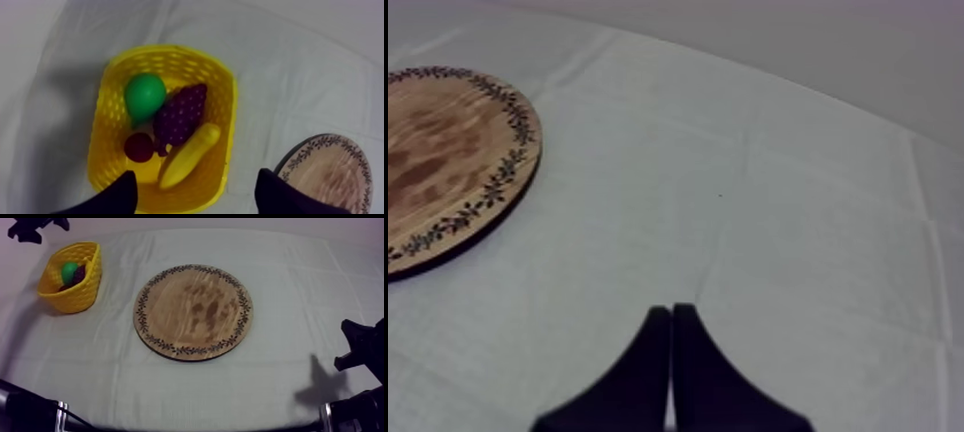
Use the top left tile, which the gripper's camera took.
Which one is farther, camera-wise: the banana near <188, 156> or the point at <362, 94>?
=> The point at <362, 94>.
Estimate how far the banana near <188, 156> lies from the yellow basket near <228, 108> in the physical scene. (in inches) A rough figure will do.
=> 4 in.
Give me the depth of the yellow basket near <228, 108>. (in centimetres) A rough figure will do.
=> 31 cm.
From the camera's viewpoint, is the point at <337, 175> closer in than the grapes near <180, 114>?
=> No.
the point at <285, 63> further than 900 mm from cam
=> No.
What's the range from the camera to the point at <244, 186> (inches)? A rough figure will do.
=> 16 in.
